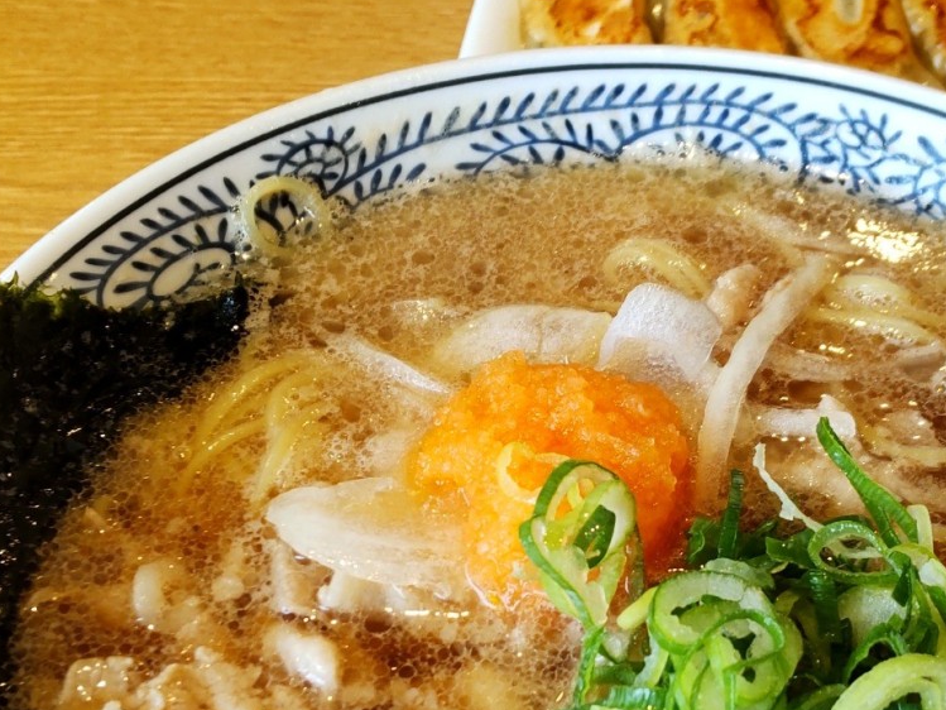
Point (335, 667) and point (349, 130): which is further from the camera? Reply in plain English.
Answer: Point (349, 130), by depth.
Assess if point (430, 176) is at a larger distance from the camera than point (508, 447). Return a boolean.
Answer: true
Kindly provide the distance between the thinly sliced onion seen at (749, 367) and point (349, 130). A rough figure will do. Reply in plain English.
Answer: Close to 0.07 m.
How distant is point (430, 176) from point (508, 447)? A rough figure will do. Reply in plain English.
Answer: Just about 0.07 m.
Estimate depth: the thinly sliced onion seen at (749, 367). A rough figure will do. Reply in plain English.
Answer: It's 0.26 m away.
